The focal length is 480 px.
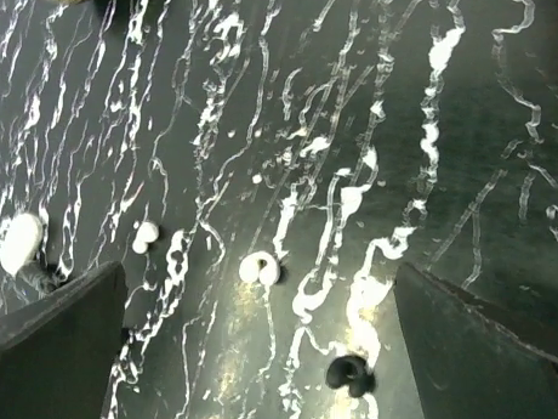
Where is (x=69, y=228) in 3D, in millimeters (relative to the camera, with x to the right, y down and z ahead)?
(-217, 20, 484)

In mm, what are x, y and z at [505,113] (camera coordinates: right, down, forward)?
(128, -54, 272)

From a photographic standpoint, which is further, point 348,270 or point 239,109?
point 239,109

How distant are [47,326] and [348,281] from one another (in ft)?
0.76

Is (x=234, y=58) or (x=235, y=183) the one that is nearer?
(x=235, y=183)

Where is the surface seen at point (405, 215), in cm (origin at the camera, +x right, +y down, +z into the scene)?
(7.7, 0.4, 29.3)

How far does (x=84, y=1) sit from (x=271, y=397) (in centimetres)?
48.6

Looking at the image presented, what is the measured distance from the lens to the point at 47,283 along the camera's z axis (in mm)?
467

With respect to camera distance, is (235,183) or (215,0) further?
(215,0)

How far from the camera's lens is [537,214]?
0.834ft

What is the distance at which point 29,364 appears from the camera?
87 millimetres

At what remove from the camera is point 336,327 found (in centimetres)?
30.6

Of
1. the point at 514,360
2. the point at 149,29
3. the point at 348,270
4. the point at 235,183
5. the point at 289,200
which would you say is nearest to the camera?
the point at 514,360

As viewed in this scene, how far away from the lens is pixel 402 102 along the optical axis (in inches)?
12.11

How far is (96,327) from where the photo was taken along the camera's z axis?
120 mm

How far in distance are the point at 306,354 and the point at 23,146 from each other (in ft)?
1.48

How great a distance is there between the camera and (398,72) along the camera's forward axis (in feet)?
1.02

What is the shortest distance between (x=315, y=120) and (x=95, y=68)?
0.972 feet

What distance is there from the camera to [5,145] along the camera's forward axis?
0.59 meters

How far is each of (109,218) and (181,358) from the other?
0.525 feet

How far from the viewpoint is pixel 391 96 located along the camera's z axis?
0.31 m

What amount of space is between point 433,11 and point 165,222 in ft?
0.86

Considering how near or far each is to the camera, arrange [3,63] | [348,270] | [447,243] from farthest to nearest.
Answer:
[3,63], [348,270], [447,243]
